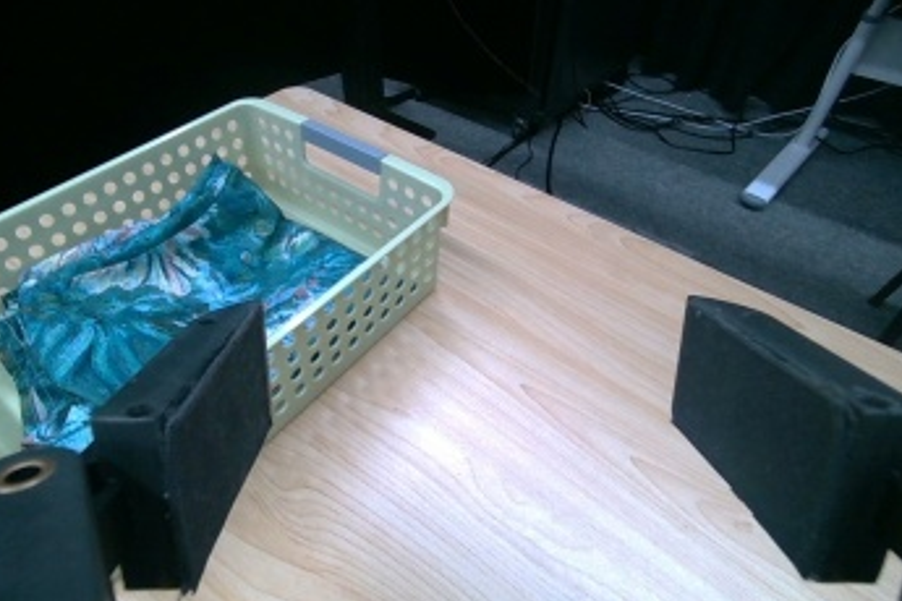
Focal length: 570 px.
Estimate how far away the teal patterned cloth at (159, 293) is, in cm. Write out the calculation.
Actual size ≈ 20.5 cm
Opposite edges: (17, 382), (284, 217)
Size in pixels = √((284 - 17)² + (382 - 217)²) = 314 px
Distance from the camera = focal length × actual size / size in pixels = 570 × 20.5 / 314 = 37.2 cm
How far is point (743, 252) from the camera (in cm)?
140.6
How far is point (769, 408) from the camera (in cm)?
7.5
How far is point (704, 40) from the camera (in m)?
1.875
